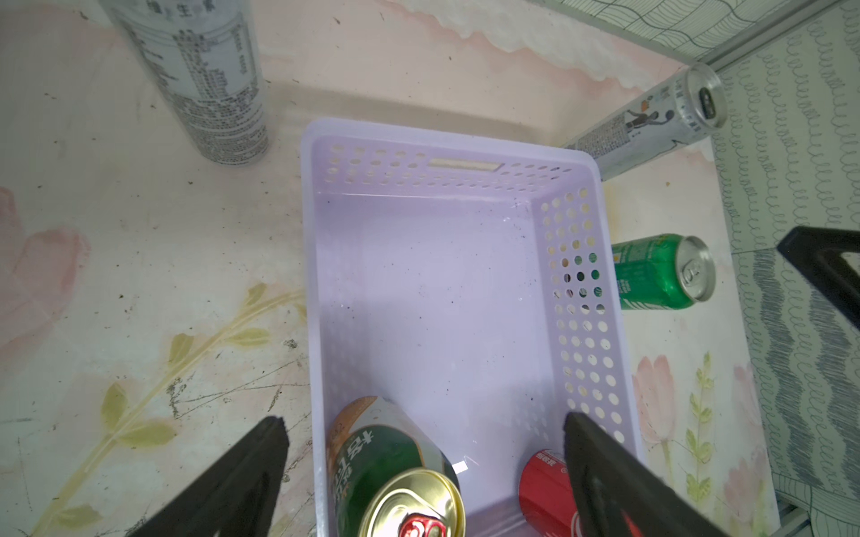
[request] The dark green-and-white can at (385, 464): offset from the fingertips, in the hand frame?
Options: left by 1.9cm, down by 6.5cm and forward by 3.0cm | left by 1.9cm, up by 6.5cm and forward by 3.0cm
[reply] left by 1.9cm, down by 6.5cm and forward by 3.0cm
